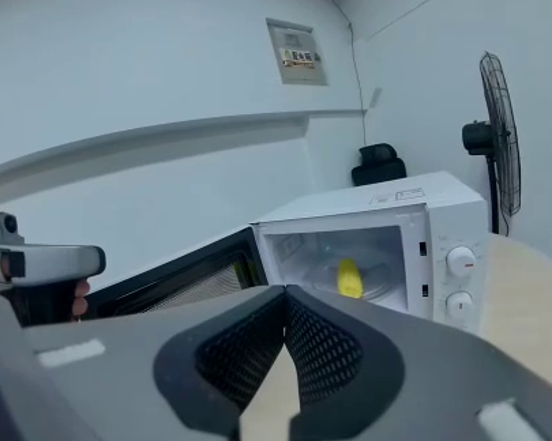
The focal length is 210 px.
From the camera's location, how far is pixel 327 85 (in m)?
1.322

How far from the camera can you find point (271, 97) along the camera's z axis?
1.117 m

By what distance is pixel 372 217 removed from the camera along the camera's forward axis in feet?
1.026

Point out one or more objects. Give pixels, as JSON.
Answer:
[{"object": "standing fan", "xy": [491, 140]}]

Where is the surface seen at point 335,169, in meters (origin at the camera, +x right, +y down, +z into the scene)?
(0.447, -0.375, 1.452)

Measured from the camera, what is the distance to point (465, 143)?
719 mm

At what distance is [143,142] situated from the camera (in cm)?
95.5

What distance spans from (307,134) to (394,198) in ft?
3.947

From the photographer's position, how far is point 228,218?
121.5 centimetres

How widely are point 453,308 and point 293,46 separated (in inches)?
67.23

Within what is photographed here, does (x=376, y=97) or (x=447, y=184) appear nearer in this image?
(x=447, y=184)

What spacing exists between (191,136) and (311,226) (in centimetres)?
100.4

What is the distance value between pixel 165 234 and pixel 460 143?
2010mm

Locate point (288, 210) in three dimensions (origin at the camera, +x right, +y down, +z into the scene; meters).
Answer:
(0.030, -0.025, 0.508)

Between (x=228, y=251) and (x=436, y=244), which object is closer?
(x=436, y=244)

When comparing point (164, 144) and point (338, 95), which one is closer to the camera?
point (164, 144)

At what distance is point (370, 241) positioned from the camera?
59.5 cm

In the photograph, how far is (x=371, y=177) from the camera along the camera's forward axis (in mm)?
1444
